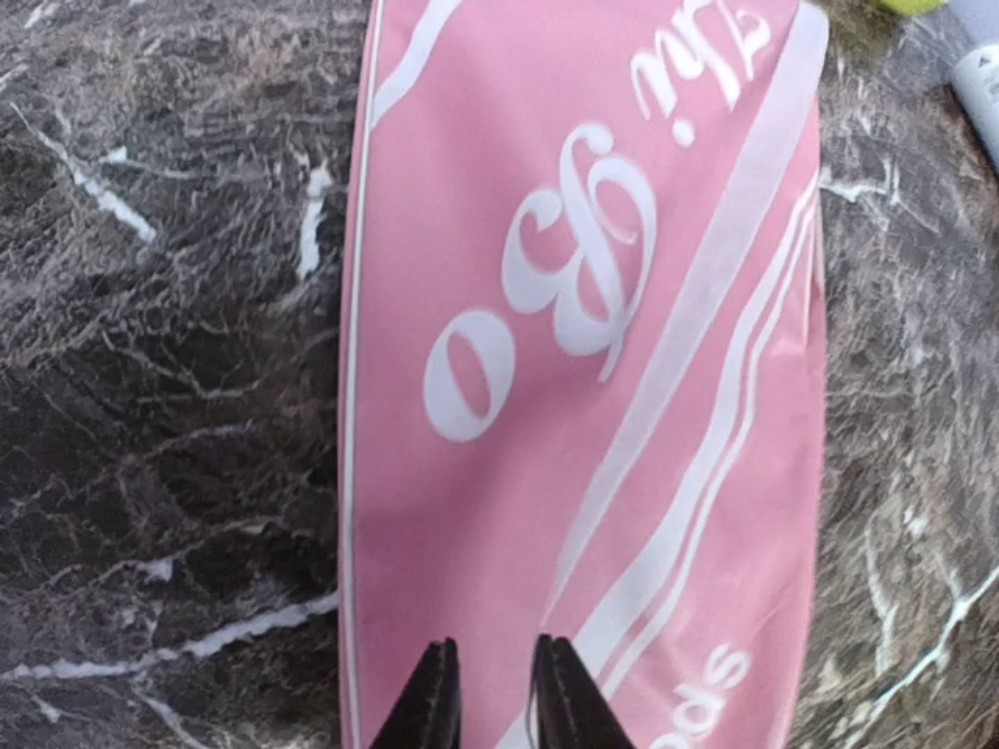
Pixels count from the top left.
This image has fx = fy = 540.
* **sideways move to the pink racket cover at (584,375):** 24 mm right.
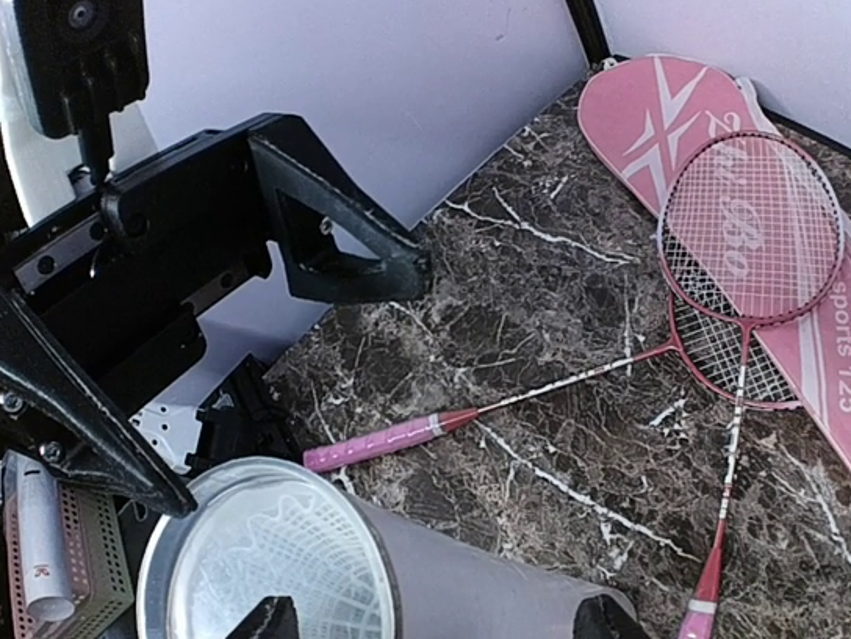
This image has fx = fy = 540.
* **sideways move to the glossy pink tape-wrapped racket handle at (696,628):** 201 mm right.
